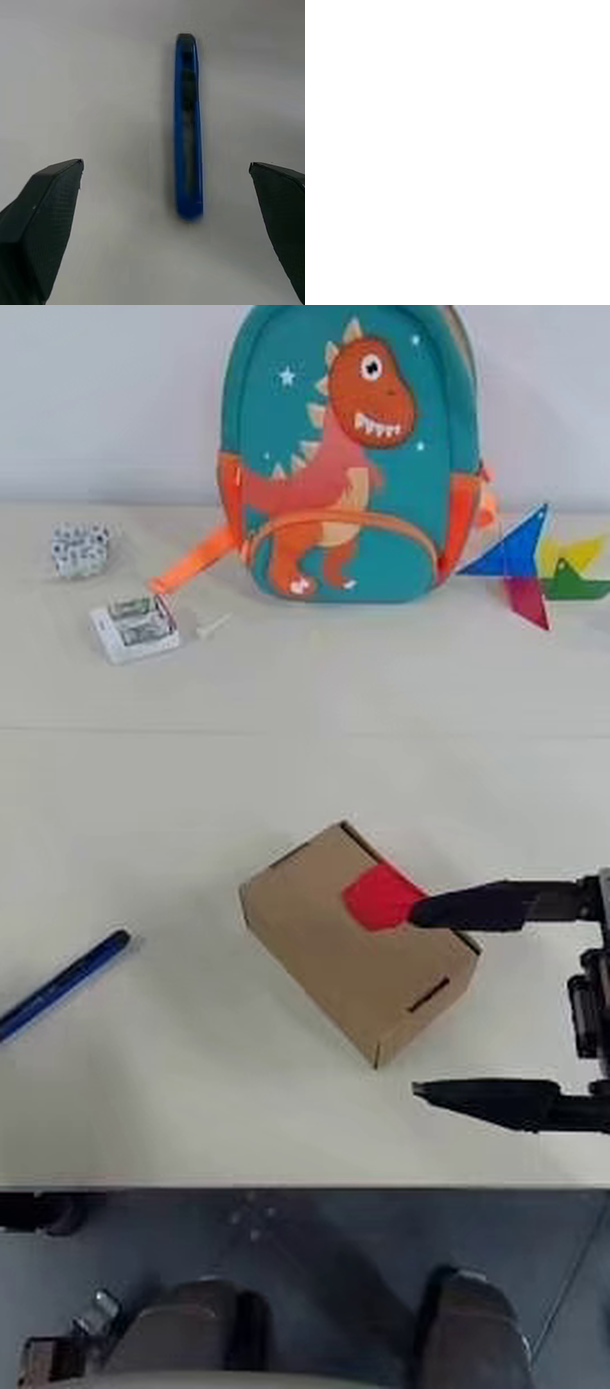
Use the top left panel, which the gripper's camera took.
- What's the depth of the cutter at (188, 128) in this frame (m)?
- That's 0.158 metres.
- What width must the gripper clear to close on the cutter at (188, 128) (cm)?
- I'd put it at 1.7 centimetres.
